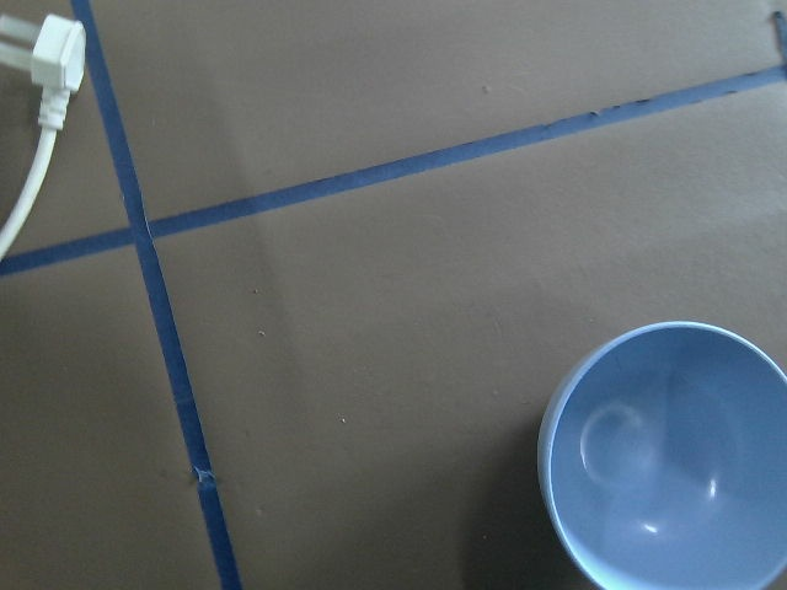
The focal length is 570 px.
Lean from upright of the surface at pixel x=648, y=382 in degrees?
65

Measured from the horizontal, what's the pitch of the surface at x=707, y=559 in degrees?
42

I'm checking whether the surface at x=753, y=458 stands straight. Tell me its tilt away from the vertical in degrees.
40

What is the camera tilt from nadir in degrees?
8

